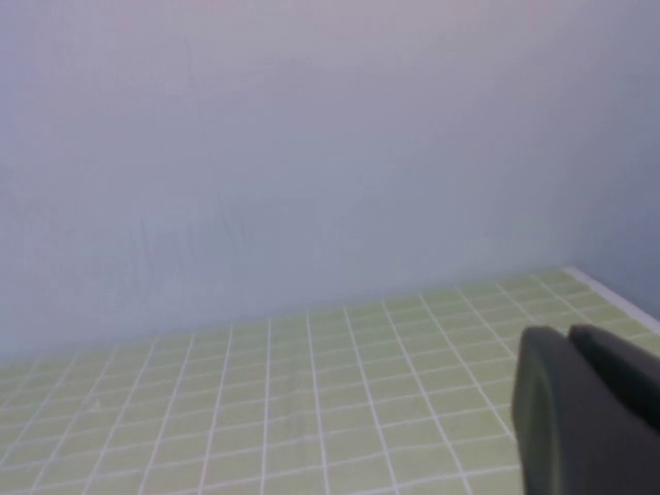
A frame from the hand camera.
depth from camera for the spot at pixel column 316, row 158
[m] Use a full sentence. The z-distance from the camera to the spot at pixel column 316, row 158 is 0.762 meters.
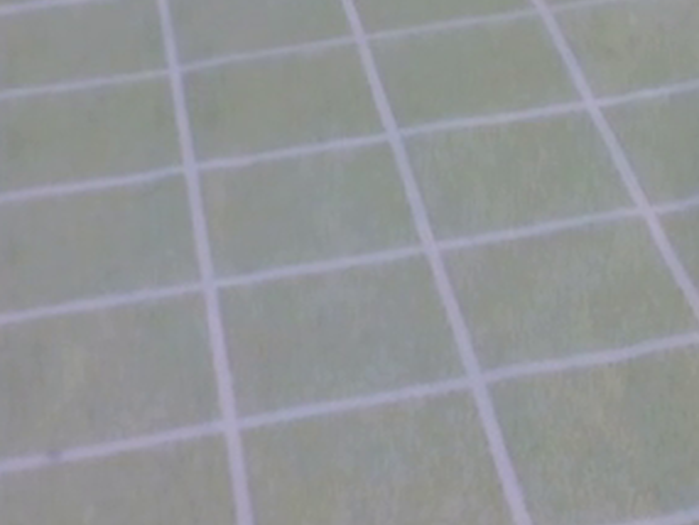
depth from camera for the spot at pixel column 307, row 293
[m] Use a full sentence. The z-distance from the camera to the spot at pixel column 307, row 293 is 0.315 meters.
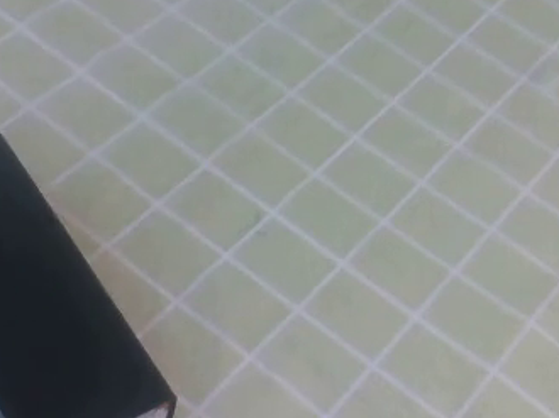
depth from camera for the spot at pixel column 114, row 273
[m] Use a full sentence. The z-distance from the camera to the spot at pixel column 114, row 273 is 0.548 meters.
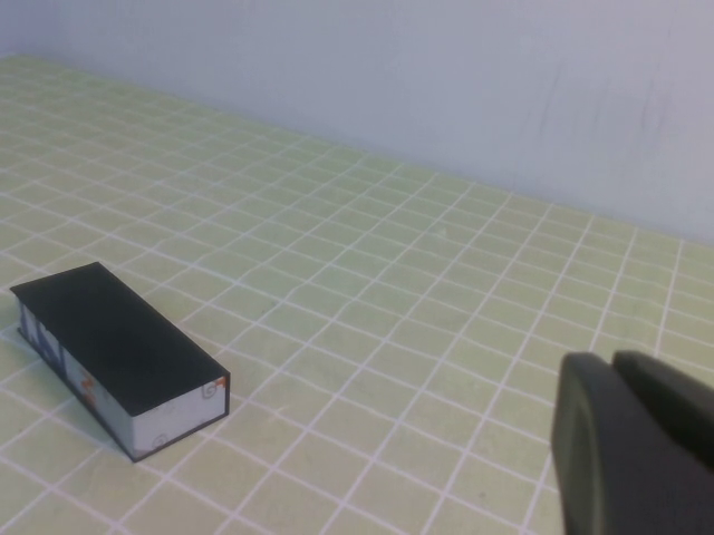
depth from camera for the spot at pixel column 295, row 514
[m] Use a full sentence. The z-distance from the camera to the spot at pixel column 295, row 514 is 0.410 meters.
